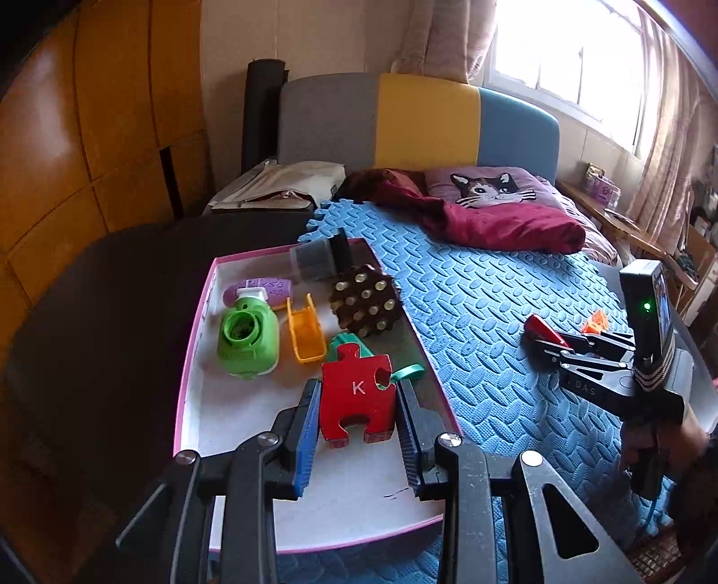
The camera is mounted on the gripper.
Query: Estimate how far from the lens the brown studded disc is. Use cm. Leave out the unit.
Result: 23.5
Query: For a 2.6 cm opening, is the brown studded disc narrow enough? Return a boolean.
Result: false
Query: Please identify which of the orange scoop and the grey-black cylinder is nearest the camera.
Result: orange scoop
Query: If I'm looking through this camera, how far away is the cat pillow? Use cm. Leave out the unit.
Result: 70.3
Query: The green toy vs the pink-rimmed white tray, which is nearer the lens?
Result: pink-rimmed white tray
